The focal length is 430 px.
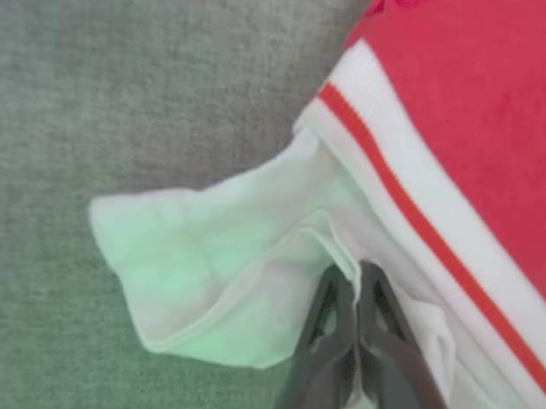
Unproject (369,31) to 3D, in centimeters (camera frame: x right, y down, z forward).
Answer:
(2.0, -3.5, 8.6)

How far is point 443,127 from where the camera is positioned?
9.1 centimetres

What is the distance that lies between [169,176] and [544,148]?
88mm

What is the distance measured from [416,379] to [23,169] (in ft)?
0.275

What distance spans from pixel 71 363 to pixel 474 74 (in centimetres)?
11.2

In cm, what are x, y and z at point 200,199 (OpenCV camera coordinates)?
(-1.4, -0.1, 8.9)

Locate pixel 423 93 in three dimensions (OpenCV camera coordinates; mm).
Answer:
(32, -24, 89)

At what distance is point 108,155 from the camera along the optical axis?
9.3 centimetres

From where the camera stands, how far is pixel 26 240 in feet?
0.319

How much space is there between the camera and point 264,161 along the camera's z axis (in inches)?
3.72

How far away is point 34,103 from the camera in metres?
0.091

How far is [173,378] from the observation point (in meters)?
0.106

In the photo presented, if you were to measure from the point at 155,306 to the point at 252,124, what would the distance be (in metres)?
0.043

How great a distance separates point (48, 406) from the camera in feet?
0.348

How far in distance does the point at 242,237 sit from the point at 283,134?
0.024 meters

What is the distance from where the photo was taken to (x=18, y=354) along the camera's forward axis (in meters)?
0.102

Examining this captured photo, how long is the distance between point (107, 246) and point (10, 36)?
0.043 m

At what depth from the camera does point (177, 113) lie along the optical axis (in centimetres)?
9.2
